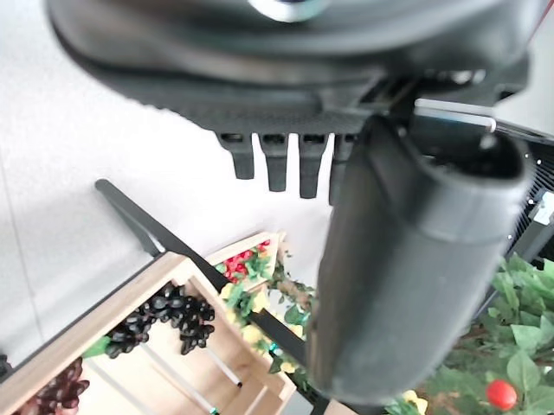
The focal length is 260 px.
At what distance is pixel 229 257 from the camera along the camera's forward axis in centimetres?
115.7

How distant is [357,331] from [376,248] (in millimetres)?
24

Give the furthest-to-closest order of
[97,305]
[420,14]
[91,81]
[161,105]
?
[91,81] > [97,305] > [161,105] > [420,14]

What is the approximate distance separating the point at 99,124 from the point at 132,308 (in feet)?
1.476

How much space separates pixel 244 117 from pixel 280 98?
1.7cm

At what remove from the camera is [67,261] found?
667 mm

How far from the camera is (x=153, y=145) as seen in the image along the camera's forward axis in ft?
2.350

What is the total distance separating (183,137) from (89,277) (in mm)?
476

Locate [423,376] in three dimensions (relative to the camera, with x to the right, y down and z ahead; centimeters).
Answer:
(3.7, 4.4, 7.1)

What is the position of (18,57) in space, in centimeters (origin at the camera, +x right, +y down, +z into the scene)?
(-47.1, -27.5, 44.3)

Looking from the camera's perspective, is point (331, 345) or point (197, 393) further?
point (197, 393)

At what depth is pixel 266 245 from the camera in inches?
51.63

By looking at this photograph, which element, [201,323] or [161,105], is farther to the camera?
[201,323]

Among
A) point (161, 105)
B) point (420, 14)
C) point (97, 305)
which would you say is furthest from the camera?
point (97, 305)

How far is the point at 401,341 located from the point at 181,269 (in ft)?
1.394

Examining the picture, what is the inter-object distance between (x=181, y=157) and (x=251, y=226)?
54.0 centimetres

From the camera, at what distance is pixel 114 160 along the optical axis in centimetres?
65.3

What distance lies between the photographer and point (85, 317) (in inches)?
16.05

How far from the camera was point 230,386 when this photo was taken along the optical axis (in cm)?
62.3

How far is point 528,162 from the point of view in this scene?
48 mm

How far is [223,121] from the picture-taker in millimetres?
78

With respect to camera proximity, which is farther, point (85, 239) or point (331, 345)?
point (85, 239)

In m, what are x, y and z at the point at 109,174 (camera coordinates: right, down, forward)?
(-0.451, -0.104, 0.658)
